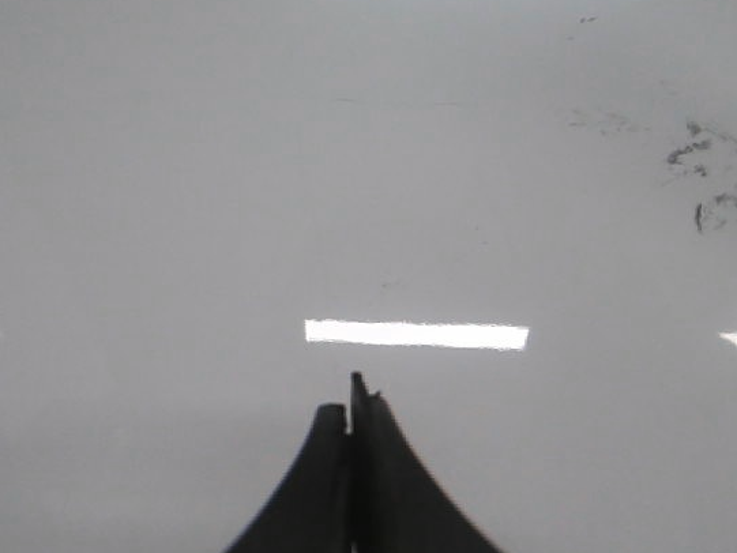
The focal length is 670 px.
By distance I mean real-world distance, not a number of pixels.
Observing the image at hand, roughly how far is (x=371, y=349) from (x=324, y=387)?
3.0 centimetres

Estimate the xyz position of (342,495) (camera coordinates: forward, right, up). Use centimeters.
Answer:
(8.7, -0.3, -2.8)

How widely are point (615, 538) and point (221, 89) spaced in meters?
0.297

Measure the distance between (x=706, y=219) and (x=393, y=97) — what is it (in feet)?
0.556

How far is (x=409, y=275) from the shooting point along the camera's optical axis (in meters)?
0.341

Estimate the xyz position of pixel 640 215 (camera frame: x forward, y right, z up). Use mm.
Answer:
(345, 137, 31)

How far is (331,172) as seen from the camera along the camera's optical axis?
1.145 feet

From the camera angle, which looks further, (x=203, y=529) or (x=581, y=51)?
(x=581, y=51)

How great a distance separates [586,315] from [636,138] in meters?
0.096

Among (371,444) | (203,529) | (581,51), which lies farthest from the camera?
(581,51)

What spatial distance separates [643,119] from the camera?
0.352m

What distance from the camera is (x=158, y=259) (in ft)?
1.125

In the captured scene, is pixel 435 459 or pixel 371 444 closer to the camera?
pixel 371 444

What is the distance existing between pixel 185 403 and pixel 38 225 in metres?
0.123

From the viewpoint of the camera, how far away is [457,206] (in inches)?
13.63

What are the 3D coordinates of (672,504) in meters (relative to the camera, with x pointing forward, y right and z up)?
(0.323, 0.142, -0.107)

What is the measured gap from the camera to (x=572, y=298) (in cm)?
33.9

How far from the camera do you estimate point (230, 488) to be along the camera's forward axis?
325 millimetres

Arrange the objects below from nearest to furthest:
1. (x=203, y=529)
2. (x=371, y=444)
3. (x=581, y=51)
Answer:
(x=371, y=444)
(x=203, y=529)
(x=581, y=51)

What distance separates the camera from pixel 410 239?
34.4 centimetres

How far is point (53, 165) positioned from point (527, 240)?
0.824 feet

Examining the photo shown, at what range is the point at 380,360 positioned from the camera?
1.098 feet
